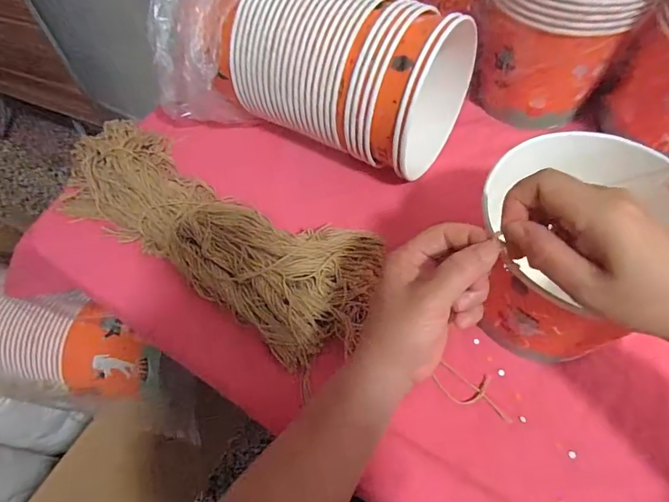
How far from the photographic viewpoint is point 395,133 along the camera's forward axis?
1.326ft

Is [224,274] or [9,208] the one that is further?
[9,208]

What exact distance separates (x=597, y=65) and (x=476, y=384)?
36.8 cm

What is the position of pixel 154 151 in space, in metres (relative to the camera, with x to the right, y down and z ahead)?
(-0.223, -0.124, 0.529)

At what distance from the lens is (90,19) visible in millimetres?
1277

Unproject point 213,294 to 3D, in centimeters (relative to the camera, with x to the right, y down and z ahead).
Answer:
(-11.7, 4.2, 41.3)

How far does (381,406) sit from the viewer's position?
0.933 ft

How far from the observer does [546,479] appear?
1.098 ft

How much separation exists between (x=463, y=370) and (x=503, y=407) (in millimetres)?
44

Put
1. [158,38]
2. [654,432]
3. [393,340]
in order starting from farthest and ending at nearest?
[158,38] → [654,432] → [393,340]

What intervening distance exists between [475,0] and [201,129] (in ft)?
1.201

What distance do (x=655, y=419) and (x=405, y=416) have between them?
0.203 m

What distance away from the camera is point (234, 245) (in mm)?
423

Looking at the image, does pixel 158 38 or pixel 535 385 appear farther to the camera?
pixel 158 38

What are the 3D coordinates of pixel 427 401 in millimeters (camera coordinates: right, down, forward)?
(81, 131, 371)

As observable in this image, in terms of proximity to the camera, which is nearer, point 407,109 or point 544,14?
point 407,109

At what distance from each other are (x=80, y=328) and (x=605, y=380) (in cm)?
60.8

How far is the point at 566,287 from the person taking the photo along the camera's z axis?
23.3cm

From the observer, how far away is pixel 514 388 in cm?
37.0

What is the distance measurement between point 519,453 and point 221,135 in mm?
486

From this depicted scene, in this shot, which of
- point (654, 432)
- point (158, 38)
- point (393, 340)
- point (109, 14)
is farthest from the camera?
point (109, 14)

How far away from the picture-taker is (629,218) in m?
0.213

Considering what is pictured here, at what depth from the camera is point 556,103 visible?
0.503 meters
